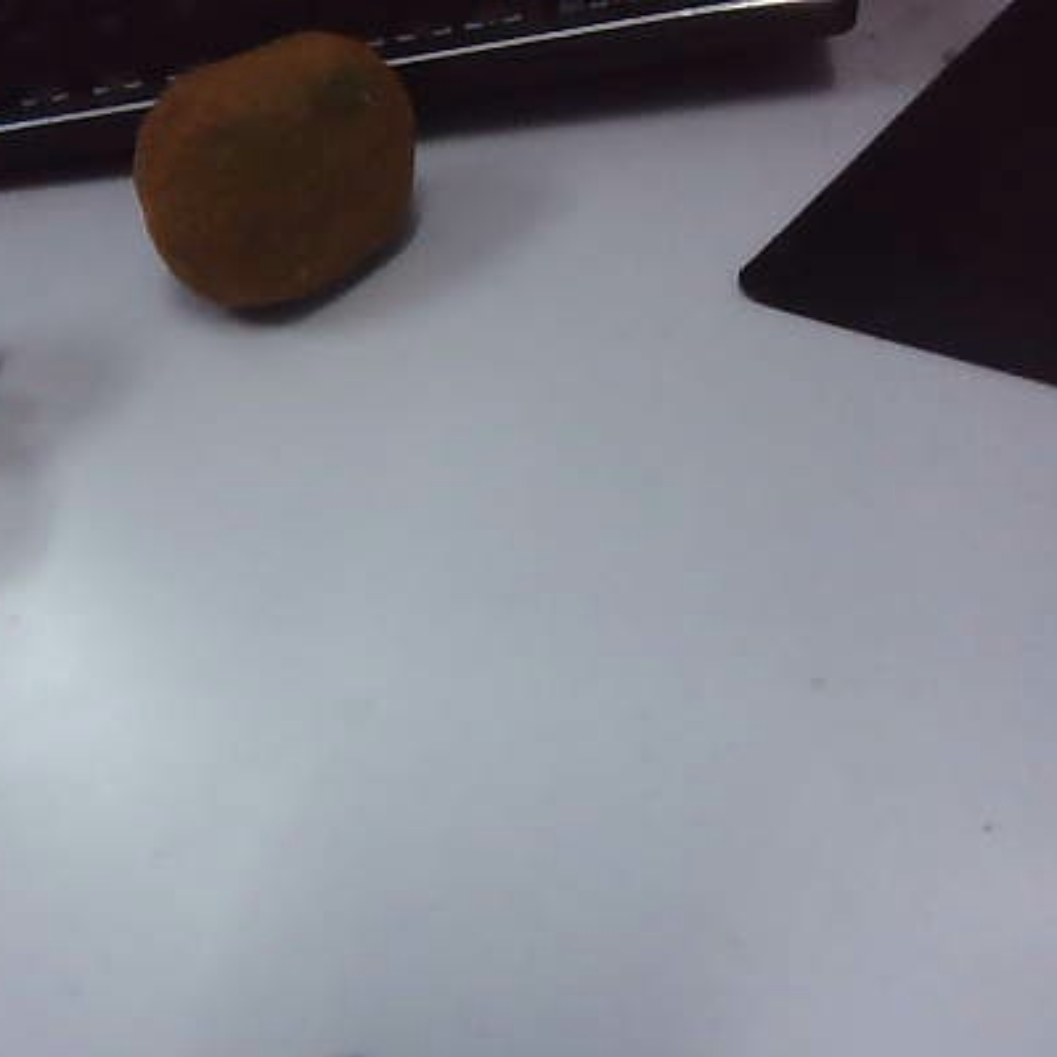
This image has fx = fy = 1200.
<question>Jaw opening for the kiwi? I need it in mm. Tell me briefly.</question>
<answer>Something like 69 mm.</answer>
